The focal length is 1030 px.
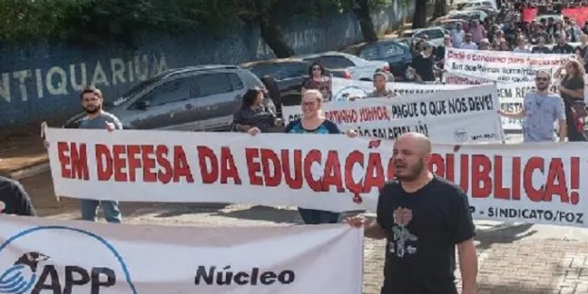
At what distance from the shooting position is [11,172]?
54.5ft

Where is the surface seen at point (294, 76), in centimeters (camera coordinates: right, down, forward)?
(1, -155, 2265)

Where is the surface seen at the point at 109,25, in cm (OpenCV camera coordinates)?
(-432, -285, 2427)

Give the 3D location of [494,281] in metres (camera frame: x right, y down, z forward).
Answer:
(1.73, 1.15, 8.88)

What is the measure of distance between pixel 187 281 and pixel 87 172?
4.96 m

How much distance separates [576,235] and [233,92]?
9.04 metres

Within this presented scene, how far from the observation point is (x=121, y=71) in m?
25.6

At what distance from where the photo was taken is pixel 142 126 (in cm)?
1699

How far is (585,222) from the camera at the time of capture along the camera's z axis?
8958 millimetres

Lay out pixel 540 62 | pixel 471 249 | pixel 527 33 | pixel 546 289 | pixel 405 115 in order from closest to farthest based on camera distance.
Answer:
pixel 471 249 < pixel 546 289 < pixel 405 115 < pixel 540 62 < pixel 527 33

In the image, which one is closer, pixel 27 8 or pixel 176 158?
pixel 176 158

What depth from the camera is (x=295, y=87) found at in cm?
2249

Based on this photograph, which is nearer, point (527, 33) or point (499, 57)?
point (499, 57)

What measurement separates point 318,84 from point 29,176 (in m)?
5.01

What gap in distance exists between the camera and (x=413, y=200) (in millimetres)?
5382

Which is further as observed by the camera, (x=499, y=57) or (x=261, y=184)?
(x=499, y=57)

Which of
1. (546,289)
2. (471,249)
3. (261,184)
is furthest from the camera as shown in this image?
(261,184)

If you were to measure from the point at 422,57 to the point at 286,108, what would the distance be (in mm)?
8260

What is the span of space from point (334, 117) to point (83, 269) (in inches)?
298

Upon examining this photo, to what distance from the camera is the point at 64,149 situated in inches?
420

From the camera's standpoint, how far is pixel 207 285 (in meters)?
5.92

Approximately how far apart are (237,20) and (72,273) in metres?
25.9

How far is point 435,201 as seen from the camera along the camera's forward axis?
532cm
